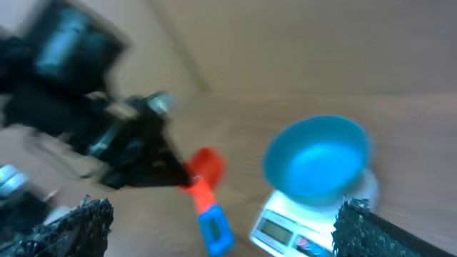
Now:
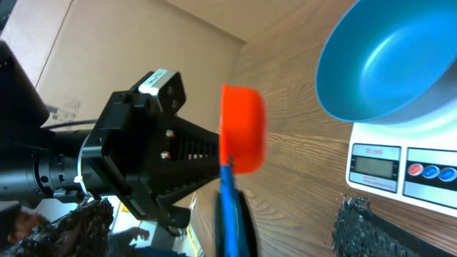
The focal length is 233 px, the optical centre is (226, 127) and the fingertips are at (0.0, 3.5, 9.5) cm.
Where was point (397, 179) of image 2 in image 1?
[287, 245]
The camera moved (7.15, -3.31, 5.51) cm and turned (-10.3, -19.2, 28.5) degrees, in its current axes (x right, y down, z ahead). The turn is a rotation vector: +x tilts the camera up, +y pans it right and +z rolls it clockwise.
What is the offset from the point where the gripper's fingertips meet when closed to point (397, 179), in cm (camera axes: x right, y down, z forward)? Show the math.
Same point in image 1: (287, 245)
Lens distortion: small
Without the rotation = (287, 245) rotated by (10.3, 19.2, -28.5) degrees = (421, 147)
Parallax in y = 147 - 179 = -32 px
Pixels from centre = 147 - 127 = 20 px
Depth = (focal length * move down - pixels from centre * move ahead) / parallax = (233 * (-3.31) - 20 * 5.51) / (-32) = (-771.23 - 110.2) / (-32) = -881.43 / (-32) = 27.5 cm
Right of the camera ≈ 20.5 cm
Down from the camera ≈ 6.2 cm
Offset = (right, down, depth) - fingertips = (20.5, 6.2, 27.5) - (0.0, 3.5, 9.5) = (20.5, 2.7, 18.0) cm
Between the fingers? no
